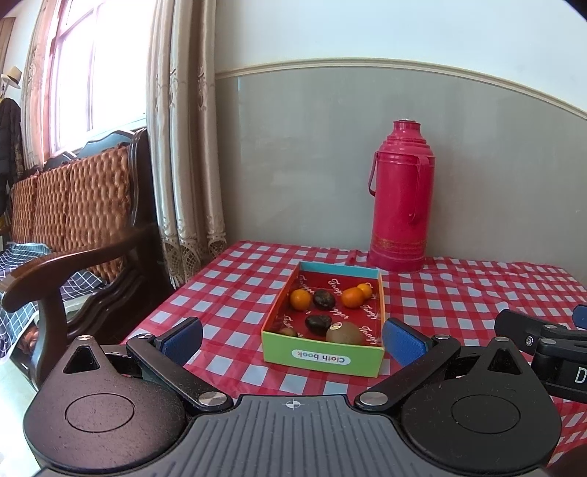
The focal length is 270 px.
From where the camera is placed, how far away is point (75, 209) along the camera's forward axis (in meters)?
0.86

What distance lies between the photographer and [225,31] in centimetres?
65.3

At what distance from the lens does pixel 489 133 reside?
1.852ft

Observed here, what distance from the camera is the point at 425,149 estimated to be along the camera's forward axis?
531mm

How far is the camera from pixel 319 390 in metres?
0.32

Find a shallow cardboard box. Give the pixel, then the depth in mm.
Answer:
(323, 357), 339 mm

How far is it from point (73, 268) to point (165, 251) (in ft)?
1.06

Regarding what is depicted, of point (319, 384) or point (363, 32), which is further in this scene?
point (363, 32)

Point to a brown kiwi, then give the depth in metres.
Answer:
(343, 333), 0.369 metres

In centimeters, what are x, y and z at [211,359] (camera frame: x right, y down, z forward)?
(-12.0, 15.6, 37.0)

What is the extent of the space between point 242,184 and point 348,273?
0.47 m

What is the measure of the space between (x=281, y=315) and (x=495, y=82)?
0.84 m

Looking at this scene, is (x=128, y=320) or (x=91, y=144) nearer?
(x=128, y=320)

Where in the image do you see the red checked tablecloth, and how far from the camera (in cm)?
(459,293), 52.6 cm

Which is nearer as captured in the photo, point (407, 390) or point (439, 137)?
point (407, 390)

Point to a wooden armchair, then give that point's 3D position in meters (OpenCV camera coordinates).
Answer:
(73, 235), at (-0.913, -0.078, 0.872)

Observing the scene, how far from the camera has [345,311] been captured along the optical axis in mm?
489

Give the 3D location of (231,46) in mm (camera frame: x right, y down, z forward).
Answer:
(-195, -656, 671)

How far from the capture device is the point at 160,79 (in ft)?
1.99

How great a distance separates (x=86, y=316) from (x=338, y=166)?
84.1 cm

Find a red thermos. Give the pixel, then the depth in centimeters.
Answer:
[400, 198], 57.0 centimeters

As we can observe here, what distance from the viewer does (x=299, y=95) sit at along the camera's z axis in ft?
2.24
